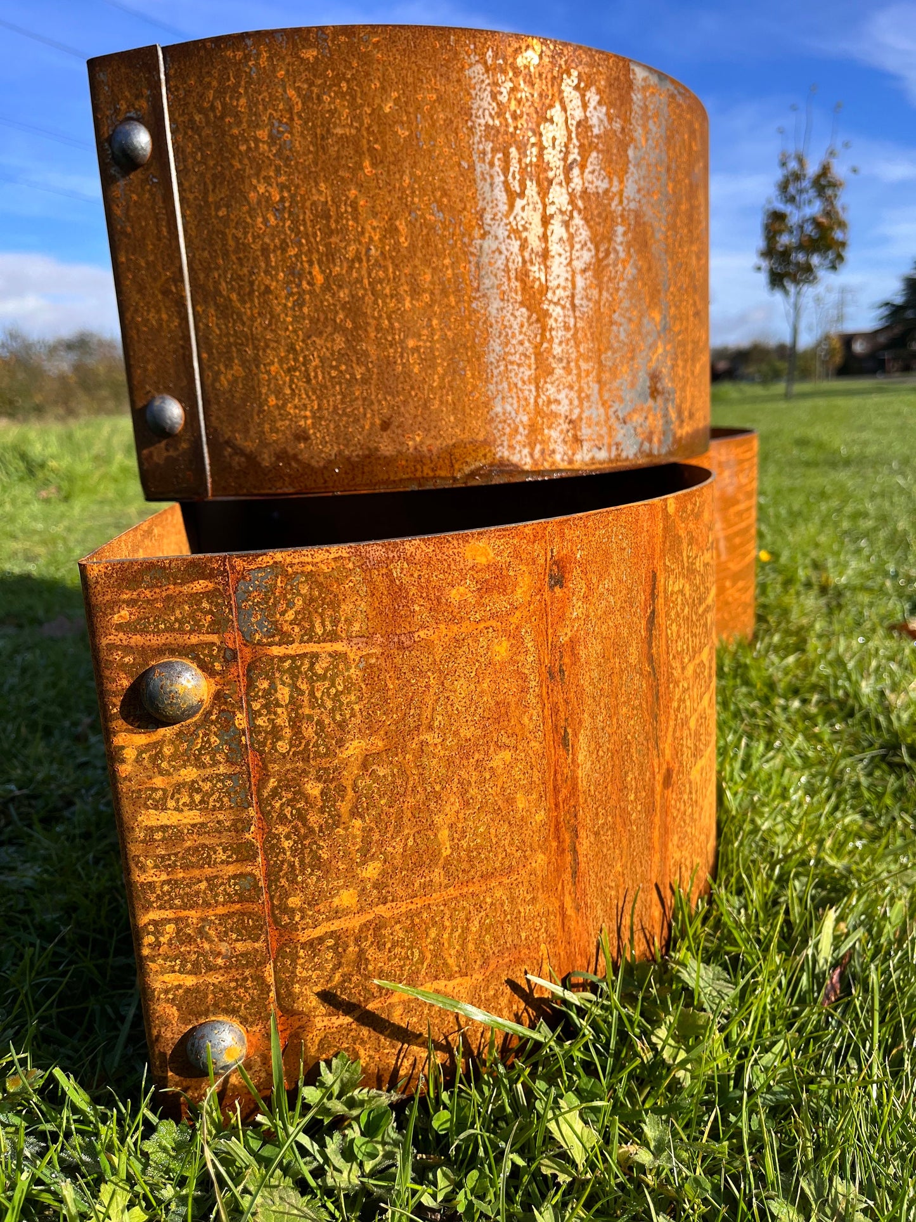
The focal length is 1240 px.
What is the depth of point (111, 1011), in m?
0.795
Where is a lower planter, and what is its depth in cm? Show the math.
Position in the image: (403, 749)
Edge pixels: (134, 910), (711, 569)
Apparent size = √((711 - 134)² + (910 - 569)²) = 670 px
Real size ≈ 35.7 cm
Depth = focal length × real size / apparent size = 1240 × 35.7 / 670 = 66.1 cm
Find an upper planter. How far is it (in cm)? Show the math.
Position in the image: (403, 260)
Edge pixels: (110, 236), (706, 280)
Apparent size = √((706 - 110)² + (280 - 236)²) = 598 px
Real size ≈ 35.2 cm
Depth = focal length × real size / apparent size = 1240 × 35.2 / 598 = 73.0 cm
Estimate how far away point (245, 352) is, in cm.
72.7
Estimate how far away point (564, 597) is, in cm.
68.5
